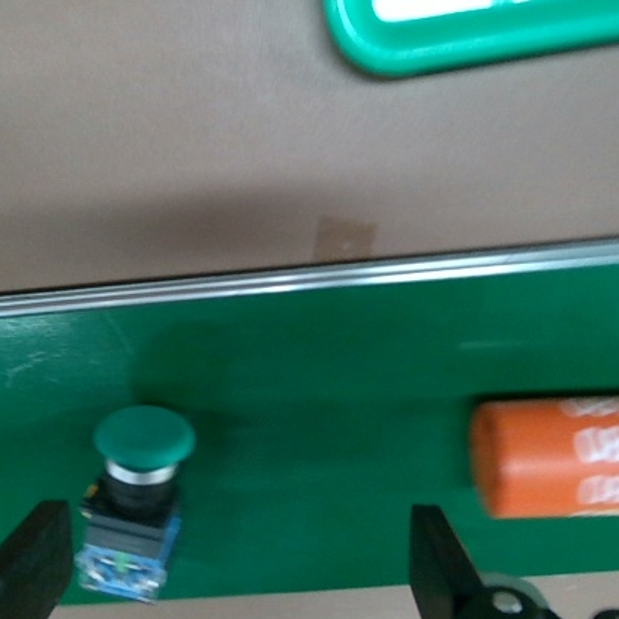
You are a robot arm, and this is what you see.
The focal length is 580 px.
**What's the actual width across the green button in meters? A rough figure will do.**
Approximately 0.03 m.

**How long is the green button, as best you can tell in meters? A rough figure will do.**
It measures roughly 0.04 m.

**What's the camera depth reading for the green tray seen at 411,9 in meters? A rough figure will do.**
0.25 m from the camera.

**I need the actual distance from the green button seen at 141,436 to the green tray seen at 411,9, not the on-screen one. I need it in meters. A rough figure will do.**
That's roughly 0.22 m.

